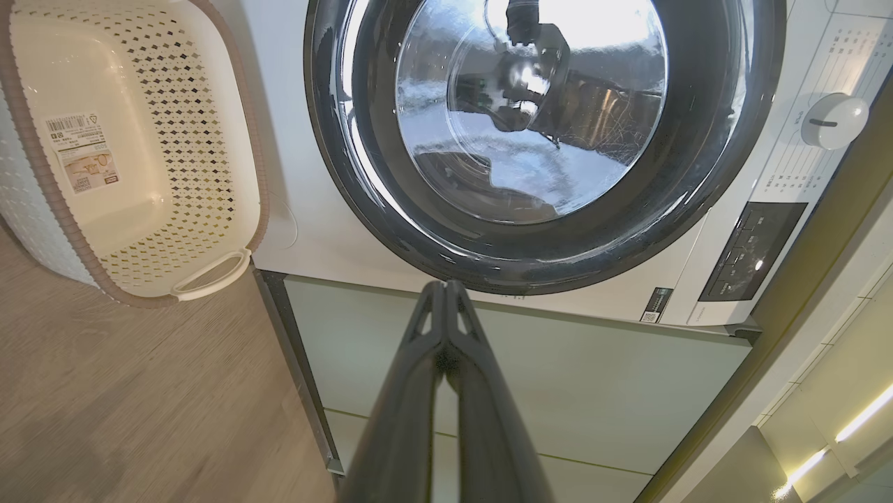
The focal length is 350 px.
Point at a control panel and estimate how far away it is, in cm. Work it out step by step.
Pixel: (751, 248)
Edges: (722, 301), (777, 203)
Size in the image = sqrt((777 - 722)^2 + (301 - 203)^2) = 112 px
True size: about 14.7 cm
Depth = focal length * true size / size in the image = 350 * 14.7 / 112 = 45.9 cm
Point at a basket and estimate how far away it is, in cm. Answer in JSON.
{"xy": [174, 140], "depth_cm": 42.9}
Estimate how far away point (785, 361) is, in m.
0.47
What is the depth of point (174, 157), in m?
0.44
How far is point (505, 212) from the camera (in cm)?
46.0
